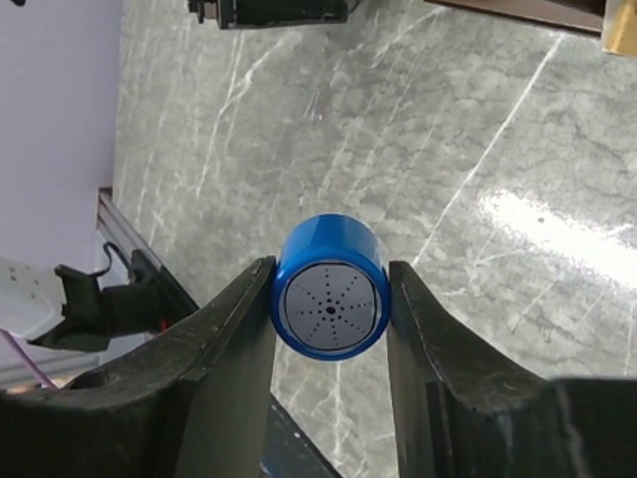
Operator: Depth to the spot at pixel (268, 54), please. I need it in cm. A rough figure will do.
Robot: The spot at pixel (268, 54) sits about 49 centimetres away.
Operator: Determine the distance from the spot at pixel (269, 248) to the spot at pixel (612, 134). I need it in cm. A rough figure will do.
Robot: The distance is about 32 centimetres.
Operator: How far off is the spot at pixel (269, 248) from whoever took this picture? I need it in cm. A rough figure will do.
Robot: 52 centimetres, roughly.
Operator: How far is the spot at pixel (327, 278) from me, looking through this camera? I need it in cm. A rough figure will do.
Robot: Somewhere near 13 centimetres.
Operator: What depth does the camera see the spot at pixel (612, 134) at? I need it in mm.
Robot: I'd estimate 252 millimetres.
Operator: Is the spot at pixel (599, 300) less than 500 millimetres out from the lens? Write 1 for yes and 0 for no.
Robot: 1
